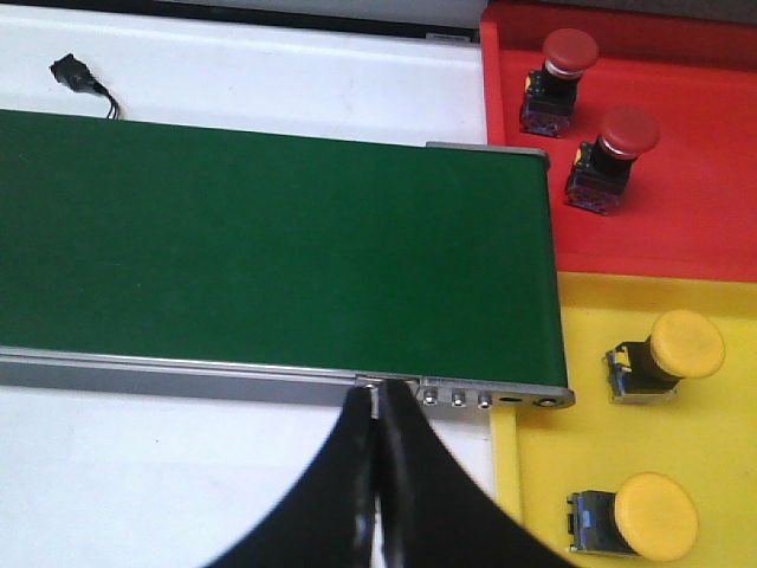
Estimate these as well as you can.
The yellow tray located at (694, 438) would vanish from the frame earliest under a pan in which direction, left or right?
left

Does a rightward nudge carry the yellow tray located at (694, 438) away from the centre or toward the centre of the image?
away from the centre

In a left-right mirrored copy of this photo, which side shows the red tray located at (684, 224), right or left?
left

